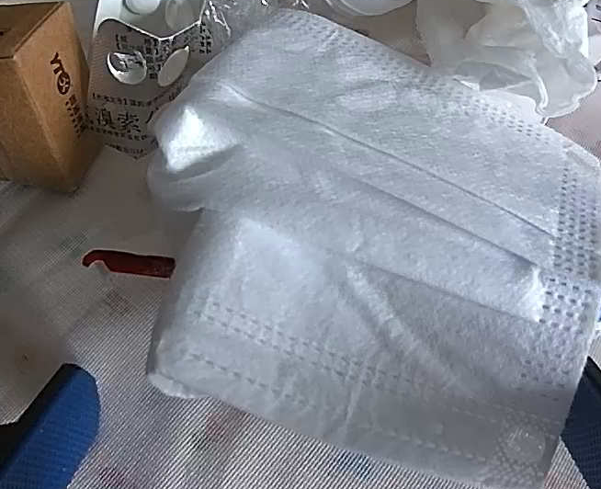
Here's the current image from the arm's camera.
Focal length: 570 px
Need the farther of point (495, 277) and point (69, 277) from the camera.

Point (69, 277)

Tell me which of point (10, 127) and point (364, 385) sits nearer to the lens.

Point (364, 385)

What's the depth to point (386, 35)?

141 millimetres

